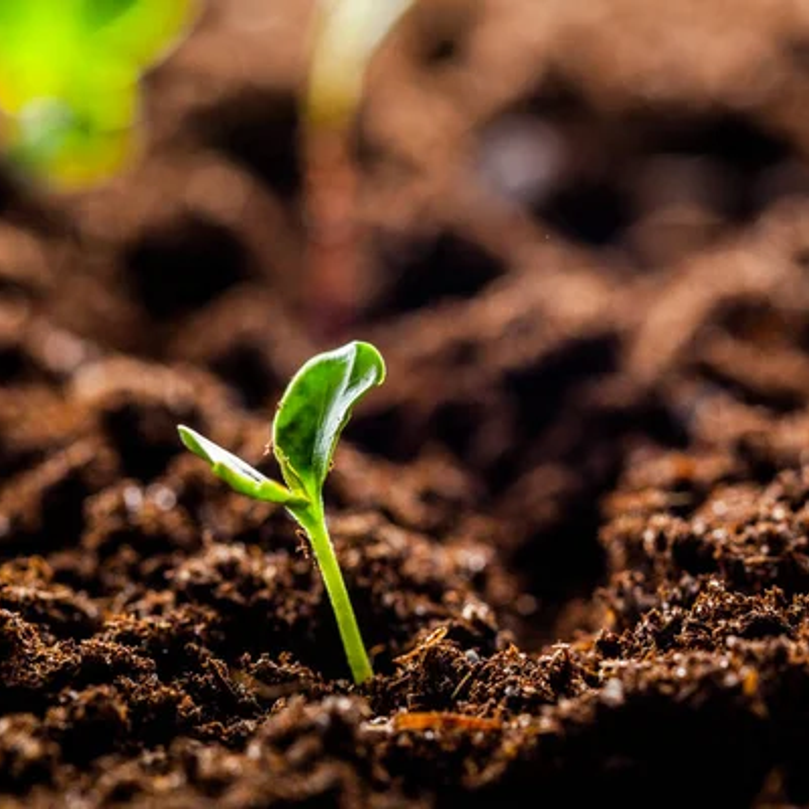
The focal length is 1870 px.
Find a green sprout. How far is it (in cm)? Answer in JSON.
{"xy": [308, 464], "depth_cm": 20.0}
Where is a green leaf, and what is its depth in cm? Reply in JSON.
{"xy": [320, 413], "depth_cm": 19.9}
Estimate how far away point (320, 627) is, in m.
0.221
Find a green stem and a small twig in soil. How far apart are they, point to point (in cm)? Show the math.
Green stem: at (334, 587), depth ≈ 20.3 cm
Small twig in soil: at (443, 723), depth ≈ 19.5 cm
Offset across the image ≈ 1.8 cm
Depth offset = 20.3 - 19.5 = 0.8 cm
Total distance = √(offset across the image² + depth offset²) = √(1.8² + 0.8²) = 2.0 cm
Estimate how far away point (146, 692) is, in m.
0.201
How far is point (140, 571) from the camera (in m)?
0.234
